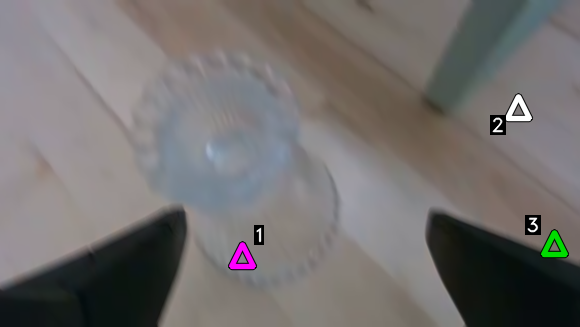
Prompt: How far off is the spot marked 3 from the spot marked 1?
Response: I'd say 13.6 cm.

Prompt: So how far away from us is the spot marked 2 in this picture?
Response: Maybe 16.7 cm.

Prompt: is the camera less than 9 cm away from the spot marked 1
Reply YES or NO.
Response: NO.

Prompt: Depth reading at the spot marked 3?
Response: The camera is 14.5 cm from the spot marked 3.

